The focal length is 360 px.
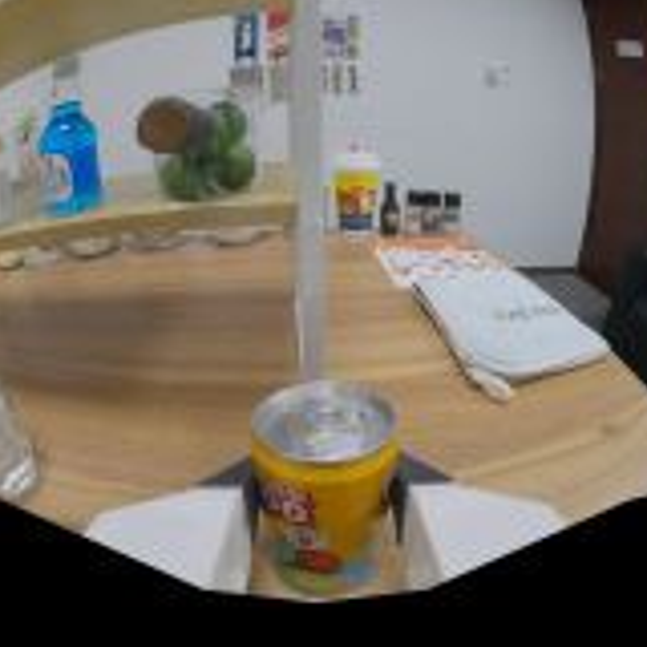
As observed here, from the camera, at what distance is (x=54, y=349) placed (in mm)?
305

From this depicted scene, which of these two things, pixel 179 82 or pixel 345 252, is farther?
pixel 179 82

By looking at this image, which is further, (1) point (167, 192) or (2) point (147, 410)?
(2) point (147, 410)

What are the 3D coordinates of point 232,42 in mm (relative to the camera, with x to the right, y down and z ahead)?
(-489, -1495, 1401)

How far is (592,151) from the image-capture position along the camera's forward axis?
188.9 cm

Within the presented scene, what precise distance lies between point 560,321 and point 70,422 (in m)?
0.49

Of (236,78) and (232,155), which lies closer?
(232,155)

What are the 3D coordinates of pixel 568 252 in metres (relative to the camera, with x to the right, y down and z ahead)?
(1.995, -0.514, 2.324)

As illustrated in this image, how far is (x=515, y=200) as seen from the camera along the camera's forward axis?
6.747 ft

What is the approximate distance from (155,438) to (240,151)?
201 mm

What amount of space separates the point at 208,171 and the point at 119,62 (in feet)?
7.04

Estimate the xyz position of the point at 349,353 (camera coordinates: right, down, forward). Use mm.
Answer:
(24, 28, 323)

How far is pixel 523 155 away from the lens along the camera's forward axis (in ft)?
6.21

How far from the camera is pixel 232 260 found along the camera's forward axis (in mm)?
523

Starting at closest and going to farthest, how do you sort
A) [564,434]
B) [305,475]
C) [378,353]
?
[305,475]
[564,434]
[378,353]

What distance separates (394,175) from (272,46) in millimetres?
1031

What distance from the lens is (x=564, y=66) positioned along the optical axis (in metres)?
1.53

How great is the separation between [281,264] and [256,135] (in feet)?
1.17

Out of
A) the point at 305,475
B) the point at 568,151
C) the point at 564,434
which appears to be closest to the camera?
the point at 305,475

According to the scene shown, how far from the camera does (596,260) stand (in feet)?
7.09

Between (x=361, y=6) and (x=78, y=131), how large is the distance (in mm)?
2071

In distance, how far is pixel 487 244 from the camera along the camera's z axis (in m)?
2.20

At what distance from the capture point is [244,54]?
1449 mm
